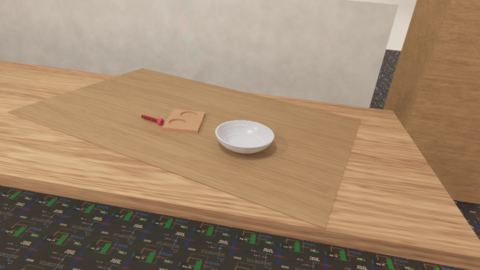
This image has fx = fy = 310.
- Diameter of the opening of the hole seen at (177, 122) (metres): 0.037
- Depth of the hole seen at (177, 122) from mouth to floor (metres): 0.004
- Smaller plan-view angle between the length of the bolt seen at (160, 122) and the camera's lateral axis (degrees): 25
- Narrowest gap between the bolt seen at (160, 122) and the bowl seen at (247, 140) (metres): 0.129
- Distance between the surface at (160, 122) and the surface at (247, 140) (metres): 0.190
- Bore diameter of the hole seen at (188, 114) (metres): 0.037
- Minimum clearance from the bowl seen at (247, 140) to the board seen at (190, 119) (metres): 0.048
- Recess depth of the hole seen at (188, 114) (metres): 0.004
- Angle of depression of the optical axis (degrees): 28
